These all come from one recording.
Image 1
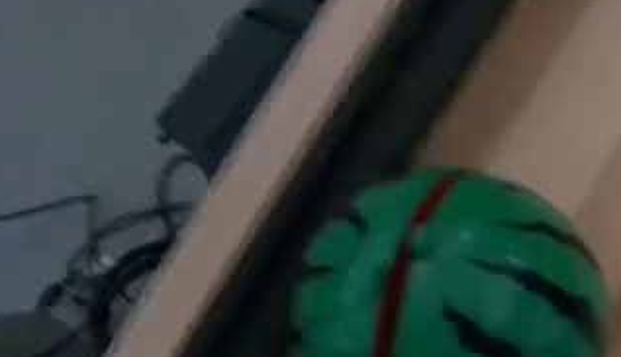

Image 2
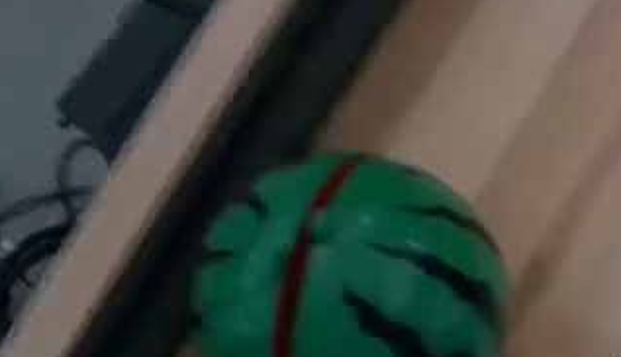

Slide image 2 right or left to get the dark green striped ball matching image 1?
Right

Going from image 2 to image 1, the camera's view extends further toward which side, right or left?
Left

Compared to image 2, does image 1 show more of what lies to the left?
Yes

